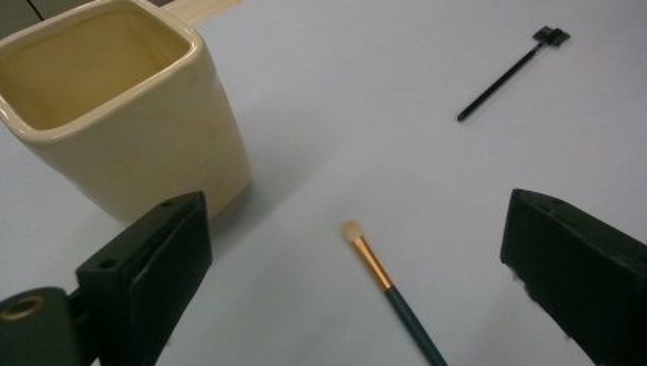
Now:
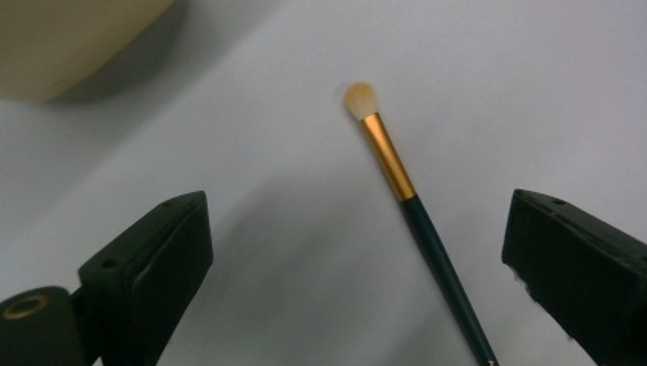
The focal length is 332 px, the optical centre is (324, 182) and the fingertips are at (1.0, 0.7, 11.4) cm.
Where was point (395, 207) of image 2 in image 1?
[379, 295]
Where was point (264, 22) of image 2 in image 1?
[292, 194]
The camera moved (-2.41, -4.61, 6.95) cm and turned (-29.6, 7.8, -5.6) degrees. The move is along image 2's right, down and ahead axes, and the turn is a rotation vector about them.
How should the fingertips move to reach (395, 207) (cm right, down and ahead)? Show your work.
In image 1: (379, 295)
Lens distortion: small
With the camera's turn undone = (379, 295) rotated by (29.6, -7.8, 5.6) degrees = (329, 121)
Parallax in y = 121 - 207 = -86 px
Pixels from centre = 121 - 182 = -61 px
Depth = (focal length × move down - pixels from centre × move ahead) / parallax = (332 × (-4.61) - (-61) × 6.95) / (-86) = (-1530.52 - (-423.95)) / (-86) = -1106.57 / (-86) = 12.9 cm
Right of the camera = (x - centre x) × depth / focal length = (395 - 324) × 12.9 / 332 = 2.8 cm
Down from the camera = (y - centre y) × depth / focal length = (207 - 182) × 12.9 / 332 = 1.0 cm
Offset = (right, down, depth) - fingertips = (2.8, 1.0, 12.9) - (1.0, 0.7, 11.4) = (1.8, 0.3, 1.5) cm
Would closing now pinch that exact spot? maybe
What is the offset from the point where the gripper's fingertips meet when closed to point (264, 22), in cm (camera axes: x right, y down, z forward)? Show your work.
In image 1: (292, 194)
Lens distortion: small
With the camera's turn undone = (292, 194) rotated by (29.6, -7.8, 5.6) degrees = (245, 0)
Parallax in y = 0 - 22 = -22 px
Pixels from centre = 0 - 182 = -182 px
Depth = (focal length × move down - pixels from centre × move ahead) / parallax = (332 × (-4.61) - (-182) × 6.95) / (-22) = (-1530.52 - (-1264.9)) / (-22) = -265.62 / (-22) = 12.1 cm
Right of the camera = (x - centre x) × depth / focal length = (264 - 324) × 12.1 / 332 = -2.2 cm
Down from the camera = (y - centre y) × depth / focal length = (22 - 182) × 12.1 / 332 = -5.8 cm
Offset = (right, down, depth) - fingertips = (-2.2, -5.8, 12.1) - (1.0, 0.7, 11.4) = (-3.2, -6.5, 0.7) cm
Would closing now pinch that exact spot? no
